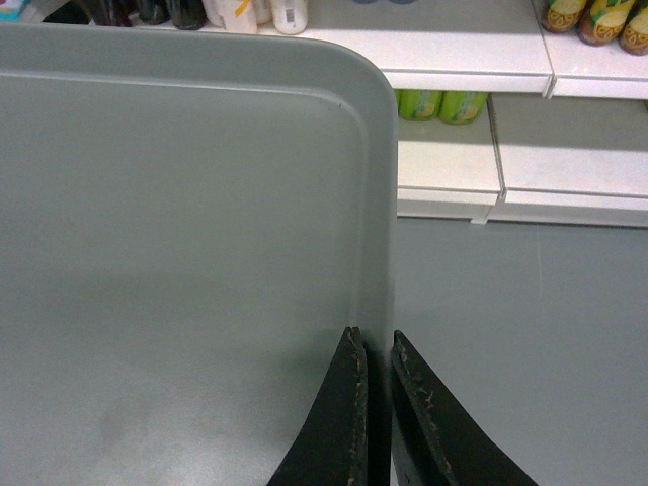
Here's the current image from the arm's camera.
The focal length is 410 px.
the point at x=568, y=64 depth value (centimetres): 71
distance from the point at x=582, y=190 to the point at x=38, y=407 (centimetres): 101
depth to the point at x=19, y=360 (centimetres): 11
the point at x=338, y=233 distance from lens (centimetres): 12
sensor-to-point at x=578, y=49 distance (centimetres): 73
